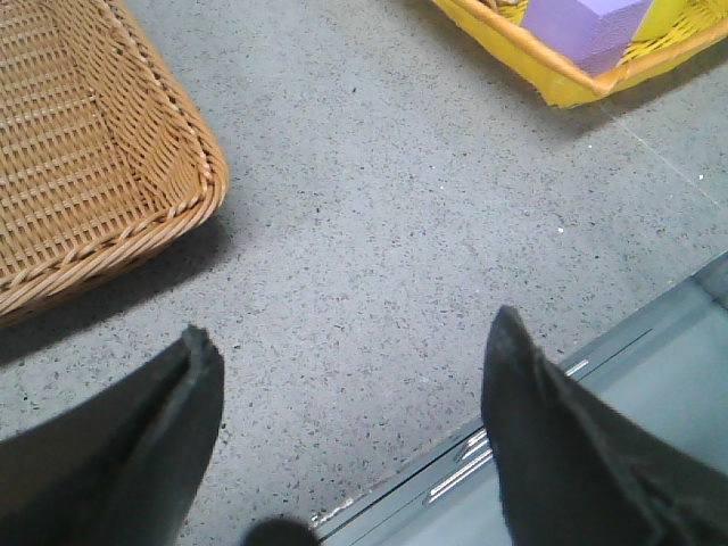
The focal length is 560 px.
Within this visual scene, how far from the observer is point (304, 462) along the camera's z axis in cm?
27.1

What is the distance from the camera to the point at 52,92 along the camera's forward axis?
382 mm

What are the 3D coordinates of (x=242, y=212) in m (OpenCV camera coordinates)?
(-0.078, -0.023, 0.354)

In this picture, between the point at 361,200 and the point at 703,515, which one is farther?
the point at 361,200

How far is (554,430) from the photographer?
86 millimetres

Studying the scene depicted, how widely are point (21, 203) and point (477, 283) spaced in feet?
0.894

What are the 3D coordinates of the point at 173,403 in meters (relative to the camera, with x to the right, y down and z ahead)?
(-0.030, 0.024, 0.088)

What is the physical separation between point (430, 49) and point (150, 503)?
1.409 feet

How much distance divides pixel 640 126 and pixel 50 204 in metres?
0.403

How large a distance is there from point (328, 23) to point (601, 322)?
321 millimetres

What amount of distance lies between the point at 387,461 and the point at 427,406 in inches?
1.36

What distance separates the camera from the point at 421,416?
28.6cm

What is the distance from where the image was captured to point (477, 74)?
0.439 metres

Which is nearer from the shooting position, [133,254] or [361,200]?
[133,254]

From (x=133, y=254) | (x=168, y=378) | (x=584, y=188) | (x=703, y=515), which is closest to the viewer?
(x=703, y=515)

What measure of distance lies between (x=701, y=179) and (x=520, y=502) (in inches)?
14.57

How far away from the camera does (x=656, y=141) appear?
16.06 inches

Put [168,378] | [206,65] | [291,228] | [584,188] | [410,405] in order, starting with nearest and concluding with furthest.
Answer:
[168,378], [410,405], [291,228], [584,188], [206,65]

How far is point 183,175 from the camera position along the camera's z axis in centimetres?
31.1

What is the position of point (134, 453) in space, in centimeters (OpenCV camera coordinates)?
(-3.2, 2.8, 7.7)

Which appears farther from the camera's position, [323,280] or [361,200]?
[361,200]

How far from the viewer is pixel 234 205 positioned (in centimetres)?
35.6

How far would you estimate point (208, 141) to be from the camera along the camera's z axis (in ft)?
0.972
